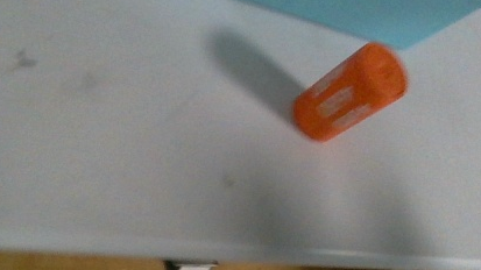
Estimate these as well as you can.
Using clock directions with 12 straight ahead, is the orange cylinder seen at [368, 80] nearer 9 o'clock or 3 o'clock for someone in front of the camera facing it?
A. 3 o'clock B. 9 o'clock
B
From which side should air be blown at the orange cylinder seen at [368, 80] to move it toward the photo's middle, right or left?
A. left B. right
B
